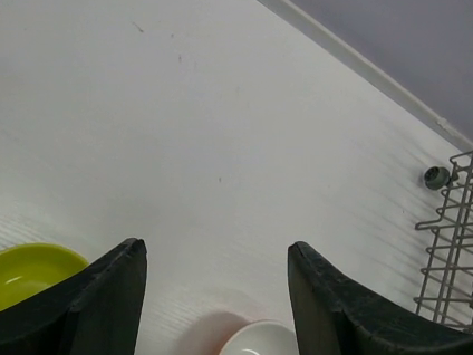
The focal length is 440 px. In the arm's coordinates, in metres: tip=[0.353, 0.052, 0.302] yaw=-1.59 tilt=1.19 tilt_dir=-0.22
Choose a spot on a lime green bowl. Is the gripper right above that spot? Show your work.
Lime green bowl: at (20, 271)
Going straight down, the gripper lands at: (87, 285)
Gap right in the picture ≈ -0.057 m
Gap up in the picture ≈ 0.009 m
Picture right, in the arm's axes = (cos(yaw), sin(yaw)) = (cos(-1.59), sin(-1.59)) = (-0.019, -1.000)
Picture up, in the arm's axes = (-sin(yaw), cos(yaw)) = (1.000, -0.019)
Move = gap right × picture right + gap up × picture up = -0.057 × (-0.019, -1.000) + 0.009 × (1.000, -0.019) = (0.010, 0.057) m
New position = tip + move = (0.353, 0.052) + (0.010, 0.057) = (0.363, 0.109) m
Distance to move = √(0.010² + 0.057²) = 0.058 m
Lined up (within 0.02 m)? 0.058 ≥ 0.02, so no
